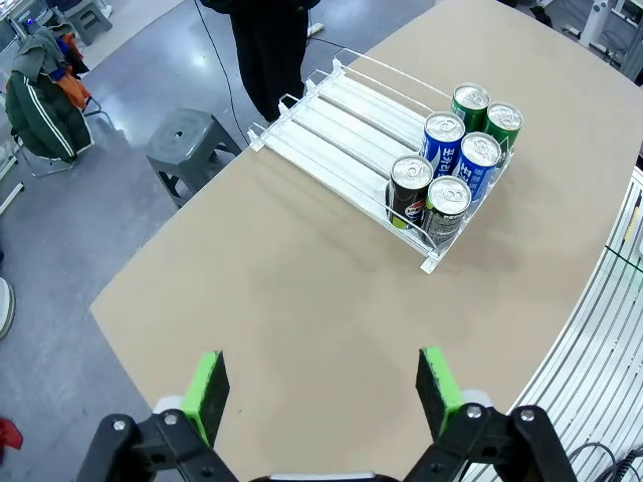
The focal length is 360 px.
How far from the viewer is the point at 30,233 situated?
1.782 metres

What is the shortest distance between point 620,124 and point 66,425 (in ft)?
7.664

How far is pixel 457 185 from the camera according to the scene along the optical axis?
409 millimetres

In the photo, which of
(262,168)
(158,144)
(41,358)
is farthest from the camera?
(41,358)

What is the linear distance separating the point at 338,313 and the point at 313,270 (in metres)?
0.073

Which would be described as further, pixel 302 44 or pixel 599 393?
pixel 302 44

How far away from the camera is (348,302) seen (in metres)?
0.498

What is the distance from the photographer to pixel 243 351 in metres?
0.489

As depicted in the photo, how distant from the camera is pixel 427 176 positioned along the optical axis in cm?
41.9

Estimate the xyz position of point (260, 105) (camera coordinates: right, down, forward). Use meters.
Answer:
(-0.276, -0.619, 1.532)

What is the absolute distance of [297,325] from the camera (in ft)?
1.624

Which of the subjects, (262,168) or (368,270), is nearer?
(368,270)

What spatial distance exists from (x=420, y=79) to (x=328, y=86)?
7.18 inches

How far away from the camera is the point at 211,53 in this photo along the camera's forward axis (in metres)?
2.175

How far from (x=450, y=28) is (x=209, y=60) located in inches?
76.24

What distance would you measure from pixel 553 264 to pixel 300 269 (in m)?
0.388

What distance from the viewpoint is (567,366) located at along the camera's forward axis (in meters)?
0.528

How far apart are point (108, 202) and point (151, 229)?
1.317ft

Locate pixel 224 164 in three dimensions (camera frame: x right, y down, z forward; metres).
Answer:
(-0.491, -0.399, 1.746)

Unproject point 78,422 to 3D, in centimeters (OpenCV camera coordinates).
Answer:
(-116.4, 85.6, 129.5)

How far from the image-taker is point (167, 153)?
1.273 m

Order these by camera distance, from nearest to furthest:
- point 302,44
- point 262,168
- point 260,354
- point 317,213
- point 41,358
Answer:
point 260,354 → point 317,213 → point 262,168 → point 302,44 → point 41,358

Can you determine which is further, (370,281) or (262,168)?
(262,168)
